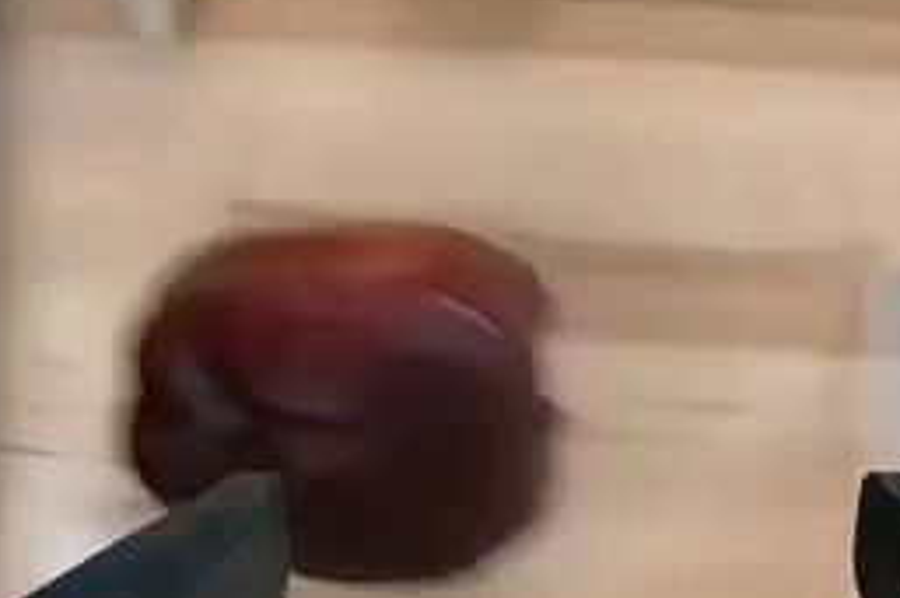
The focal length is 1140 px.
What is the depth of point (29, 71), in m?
0.229
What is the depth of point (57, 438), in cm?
22.9
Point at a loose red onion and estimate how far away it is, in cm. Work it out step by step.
Pixel: (348, 396)
Edges: (134, 402), (551, 402)
Span in the image = 551 - 134 = 417 px
Actual span ≈ 6.8 cm
Depth = focal length · actual span / span in the image = 1140 · 6.8 / 417 = 18.6 cm
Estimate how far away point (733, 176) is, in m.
0.229
